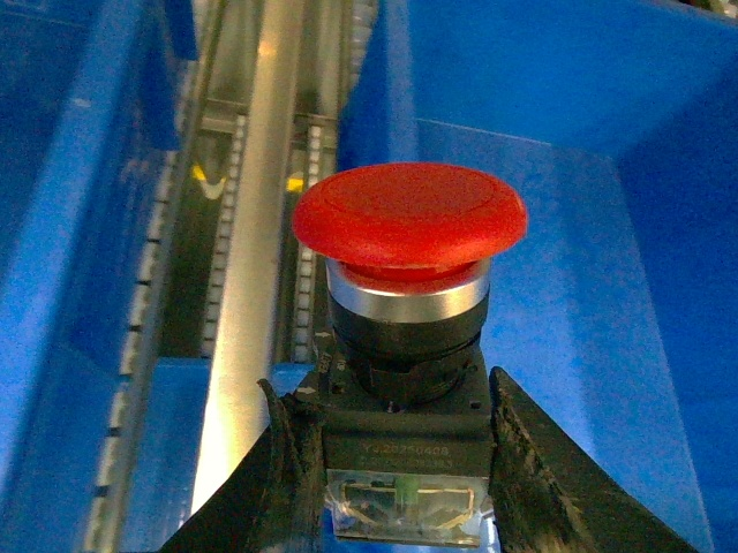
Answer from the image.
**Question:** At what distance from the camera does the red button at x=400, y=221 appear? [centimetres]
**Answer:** ~6.9 cm.

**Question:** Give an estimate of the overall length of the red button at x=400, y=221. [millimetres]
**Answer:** ~38 mm.

